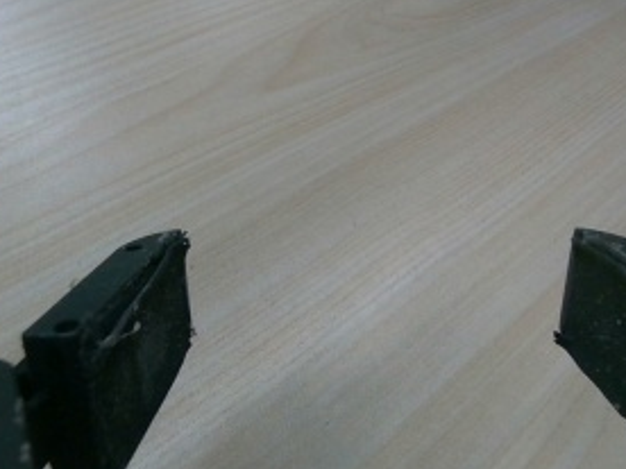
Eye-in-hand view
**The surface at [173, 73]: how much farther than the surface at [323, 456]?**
Approx. 0.08 m.

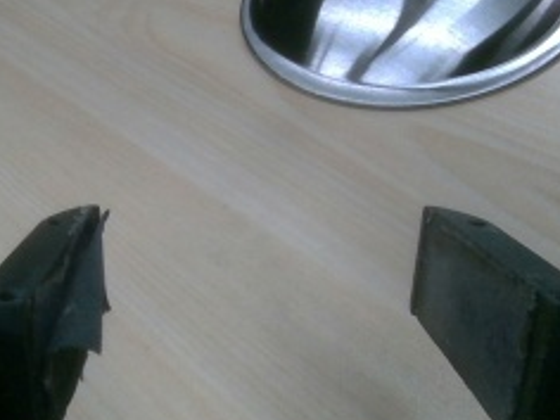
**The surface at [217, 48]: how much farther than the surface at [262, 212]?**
Approx. 0.05 m.

